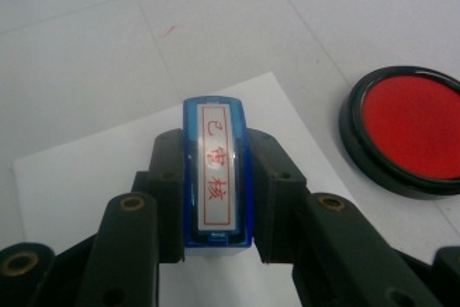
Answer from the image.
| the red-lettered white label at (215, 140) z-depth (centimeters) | 8.6 |
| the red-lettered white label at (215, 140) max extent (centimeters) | 3.6 |
